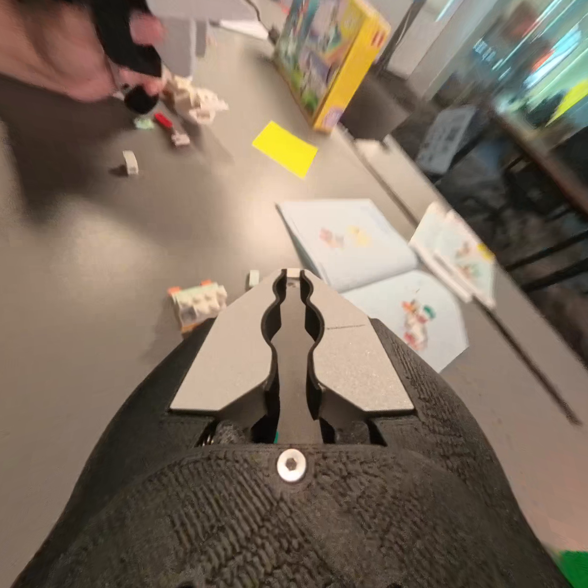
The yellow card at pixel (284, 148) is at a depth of 0.343 m.
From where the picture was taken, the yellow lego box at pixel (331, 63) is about 0.353 m away.
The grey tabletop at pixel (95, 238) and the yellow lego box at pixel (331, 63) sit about 0.392 m from each other.
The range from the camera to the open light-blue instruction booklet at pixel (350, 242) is 0.297 m.
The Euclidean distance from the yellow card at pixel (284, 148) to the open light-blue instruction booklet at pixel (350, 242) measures 0.167 m.
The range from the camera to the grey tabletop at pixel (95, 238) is 0.177 m.
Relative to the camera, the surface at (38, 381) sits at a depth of 0.131 m.
